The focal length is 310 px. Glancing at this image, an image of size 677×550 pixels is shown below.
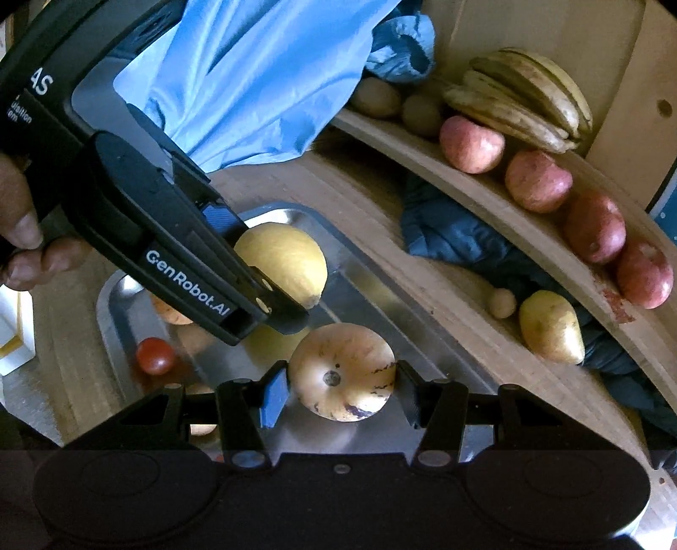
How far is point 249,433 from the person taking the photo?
65 millimetres

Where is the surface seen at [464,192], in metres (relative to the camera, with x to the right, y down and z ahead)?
(0.108, -0.089, 0.258)

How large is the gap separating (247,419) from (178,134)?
29.1 cm

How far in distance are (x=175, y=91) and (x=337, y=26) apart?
0.18m

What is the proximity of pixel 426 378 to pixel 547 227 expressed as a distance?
18.6 cm

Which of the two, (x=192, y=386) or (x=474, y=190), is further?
(x=474, y=190)

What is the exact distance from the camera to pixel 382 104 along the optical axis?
0.31m

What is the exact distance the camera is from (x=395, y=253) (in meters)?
0.29

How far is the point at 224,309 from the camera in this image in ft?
0.30

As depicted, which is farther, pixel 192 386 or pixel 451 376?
pixel 451 376

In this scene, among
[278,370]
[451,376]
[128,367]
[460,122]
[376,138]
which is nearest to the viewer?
[278,370]

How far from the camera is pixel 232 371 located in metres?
0.19

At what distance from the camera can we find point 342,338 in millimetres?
132

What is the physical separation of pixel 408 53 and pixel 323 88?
0.357 feet

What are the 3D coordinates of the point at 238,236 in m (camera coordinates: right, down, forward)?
(-0.066, -0.035, 0.191)

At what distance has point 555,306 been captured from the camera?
213mm

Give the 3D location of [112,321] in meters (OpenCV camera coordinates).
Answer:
(-0.160, 0.020, 0.177)

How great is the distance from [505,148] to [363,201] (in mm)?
162

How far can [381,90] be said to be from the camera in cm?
30.9

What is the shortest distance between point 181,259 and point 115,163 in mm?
32

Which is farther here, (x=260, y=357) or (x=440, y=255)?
(x=440, y=255)

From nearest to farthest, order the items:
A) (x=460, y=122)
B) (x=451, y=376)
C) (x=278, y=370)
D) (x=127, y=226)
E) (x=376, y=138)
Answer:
1. (x=127, y=226)
2. (x=278, y=370)
3. (x=451, y=376)
4. (x=460, y=122)
5. (x=376, y=138)

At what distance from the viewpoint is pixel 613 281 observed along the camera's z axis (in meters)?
0.22
